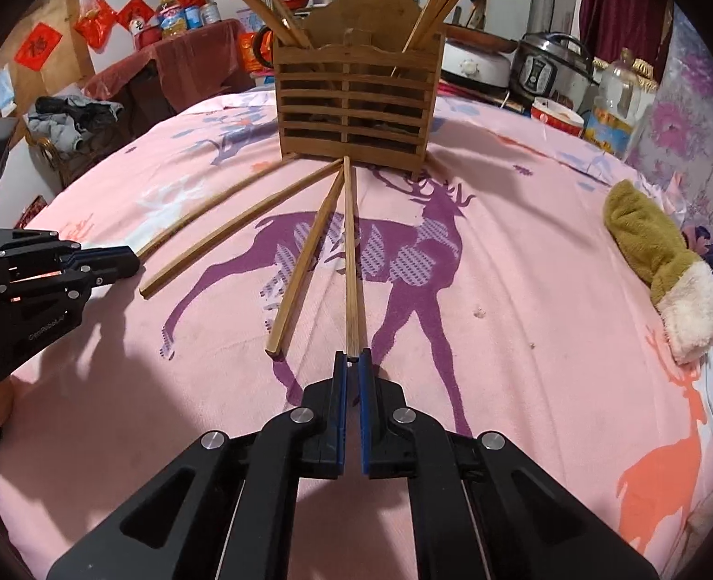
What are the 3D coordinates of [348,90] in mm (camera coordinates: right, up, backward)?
(-7, 168, -198)

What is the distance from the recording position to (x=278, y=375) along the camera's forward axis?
0.124m

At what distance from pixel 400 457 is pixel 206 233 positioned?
0.188 m

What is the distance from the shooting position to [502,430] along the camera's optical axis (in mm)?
106

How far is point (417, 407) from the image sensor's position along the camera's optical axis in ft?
0.378

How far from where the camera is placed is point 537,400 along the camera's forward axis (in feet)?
0.365

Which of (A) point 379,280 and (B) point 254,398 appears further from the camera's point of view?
(A) point 379,280

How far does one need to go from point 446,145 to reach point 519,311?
23.3cm

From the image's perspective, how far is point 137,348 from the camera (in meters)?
0.125

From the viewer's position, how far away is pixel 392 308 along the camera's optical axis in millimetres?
148

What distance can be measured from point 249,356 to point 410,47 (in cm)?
23.9

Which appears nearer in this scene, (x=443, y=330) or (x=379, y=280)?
(x=443, y=330)

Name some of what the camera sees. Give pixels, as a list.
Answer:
- stuffed fabric toy [655, 259]

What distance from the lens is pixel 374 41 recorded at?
0.194 meters

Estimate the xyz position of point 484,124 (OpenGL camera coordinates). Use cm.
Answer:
(19.7, 25.4, -35.3)

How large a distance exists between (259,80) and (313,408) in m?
2.152

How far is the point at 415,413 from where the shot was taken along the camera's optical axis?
79mm

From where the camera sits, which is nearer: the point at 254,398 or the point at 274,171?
the point at 254,398
